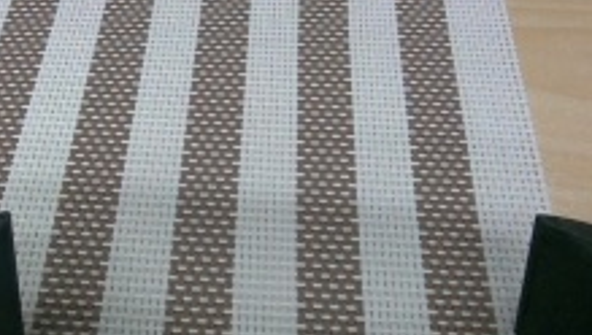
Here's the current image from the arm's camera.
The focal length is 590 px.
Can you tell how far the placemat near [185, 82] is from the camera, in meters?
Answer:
0.126 m
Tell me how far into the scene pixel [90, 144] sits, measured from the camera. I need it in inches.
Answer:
4.5 in
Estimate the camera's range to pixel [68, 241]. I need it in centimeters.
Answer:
10.4 cm
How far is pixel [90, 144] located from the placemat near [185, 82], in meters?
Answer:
0.025 m
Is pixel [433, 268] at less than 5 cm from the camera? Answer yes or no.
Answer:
no
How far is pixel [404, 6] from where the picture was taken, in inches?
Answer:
5.7 in
